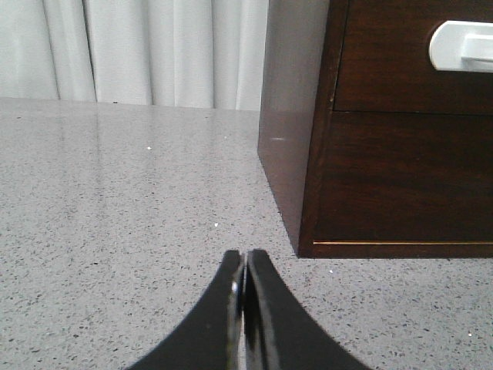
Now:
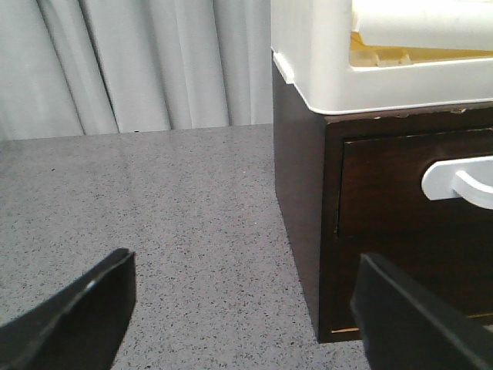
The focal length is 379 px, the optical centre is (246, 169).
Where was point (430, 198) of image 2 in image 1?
[437, 67]
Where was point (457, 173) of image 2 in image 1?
[467, 36]
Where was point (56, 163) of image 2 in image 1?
[23, 114]
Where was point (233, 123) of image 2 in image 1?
[217, 106]
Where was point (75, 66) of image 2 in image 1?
[62, 23]
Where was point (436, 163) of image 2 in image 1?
[446, 22]
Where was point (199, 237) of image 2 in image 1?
[171, 175]
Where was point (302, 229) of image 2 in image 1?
[289, 138]
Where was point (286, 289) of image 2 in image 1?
[264, 217]
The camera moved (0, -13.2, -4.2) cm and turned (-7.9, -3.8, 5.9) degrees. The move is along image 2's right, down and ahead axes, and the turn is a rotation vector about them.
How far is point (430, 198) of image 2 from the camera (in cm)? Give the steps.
Same point in image 1: (437, 67)
Lens distortion: small
Corrected for the turn = (437, 67) rotated by (7.9, 3.8, -5.9) degrees = (466, -19)
Shift in y = -19 - 198 = -217 px
Pixels from centre = -19 - 169 = -188 px
Depth = (focal length × move down - pixels from centre × move ahead) / shift = (379 × (-13.2) - (-188) × (-4.2)) / (-217) = (-5002.8 - 789.6) / (-217) = -5792.4 / (-217) = 26.7 cm
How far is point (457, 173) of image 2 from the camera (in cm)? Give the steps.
Same point in image 1: (467, 36)
Lens distortion: small
Corrected for the turn = (467, 36) rotated by (7.9, 3.8, -5.9) degrees = (499, -60)
Shift in y = -60 - 173 = -233 px
Pixels from centre = -60 - 169 = -229 px
Depth = (focal length × move down - pixels from centre × move ahead) / shift = (379 × (-13.2) - (-229) × (-4.2)) / (-233) = (-5002.8 - 961.8) / (-233) = -5964.6 / (-233) = 25.6 cm
